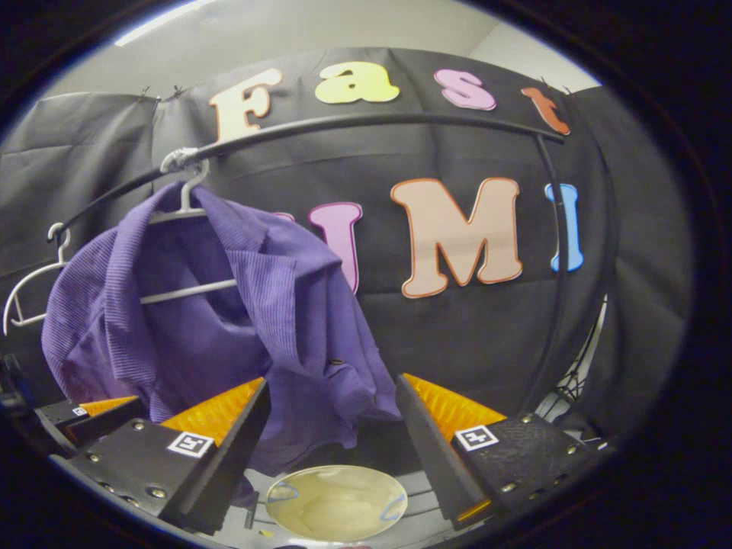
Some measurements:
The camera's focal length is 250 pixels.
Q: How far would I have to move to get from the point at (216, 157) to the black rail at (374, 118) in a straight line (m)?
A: The distance is about 0.548 metres.
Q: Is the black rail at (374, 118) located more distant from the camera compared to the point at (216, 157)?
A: no
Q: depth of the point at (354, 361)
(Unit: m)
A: Roughly 0.333 metres.
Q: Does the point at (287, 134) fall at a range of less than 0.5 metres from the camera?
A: yes
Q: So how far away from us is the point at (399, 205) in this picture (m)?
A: 0.526 metres, roughly.
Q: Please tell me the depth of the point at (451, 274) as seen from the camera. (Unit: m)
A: It's roughly 0.556 metres from the lens.
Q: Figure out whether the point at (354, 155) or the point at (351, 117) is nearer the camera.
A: The point at (351, 117) is closest.
